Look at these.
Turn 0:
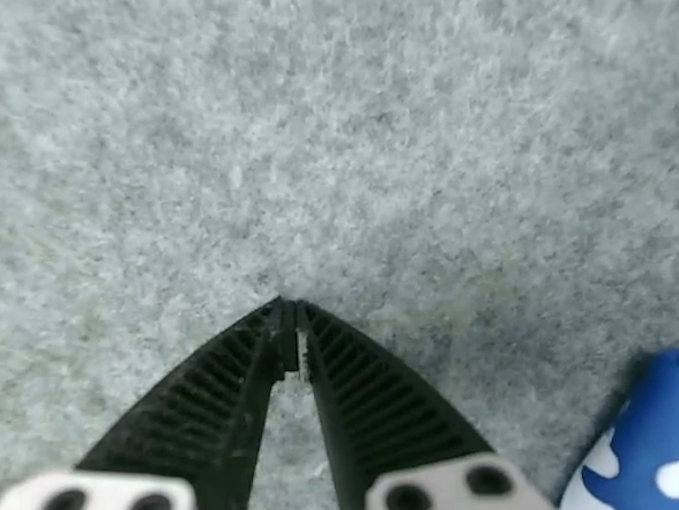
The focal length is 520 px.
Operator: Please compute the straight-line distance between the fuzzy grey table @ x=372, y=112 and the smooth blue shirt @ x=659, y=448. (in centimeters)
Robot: 8.9 centimeters.
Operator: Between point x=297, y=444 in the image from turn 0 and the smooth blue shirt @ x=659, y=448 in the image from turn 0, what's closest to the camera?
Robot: The smooth blue shirt @ x=659, y=448 in the image from turn 0.
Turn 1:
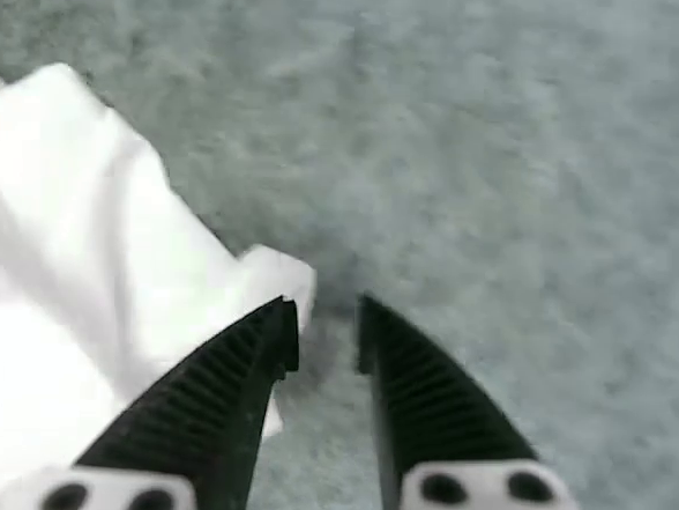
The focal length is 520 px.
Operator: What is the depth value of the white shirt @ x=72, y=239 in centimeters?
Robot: 13.8 centimeters.
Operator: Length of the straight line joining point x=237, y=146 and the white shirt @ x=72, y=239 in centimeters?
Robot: 5.0 centimeters.
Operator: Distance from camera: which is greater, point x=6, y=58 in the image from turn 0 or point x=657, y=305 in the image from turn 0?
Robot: Point x=657, y=305 in the image from turn 0.
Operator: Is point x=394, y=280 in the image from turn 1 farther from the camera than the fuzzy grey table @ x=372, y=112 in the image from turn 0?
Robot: Yes.
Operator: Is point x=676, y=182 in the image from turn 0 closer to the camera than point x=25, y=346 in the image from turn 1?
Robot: Yes.
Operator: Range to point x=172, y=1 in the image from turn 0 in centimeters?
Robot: 9.6 centimeters.
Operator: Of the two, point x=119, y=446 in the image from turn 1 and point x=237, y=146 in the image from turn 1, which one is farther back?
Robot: Point x=237, y=146 in the image from turn 1.
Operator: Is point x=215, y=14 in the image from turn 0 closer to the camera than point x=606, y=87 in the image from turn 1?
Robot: Yes.
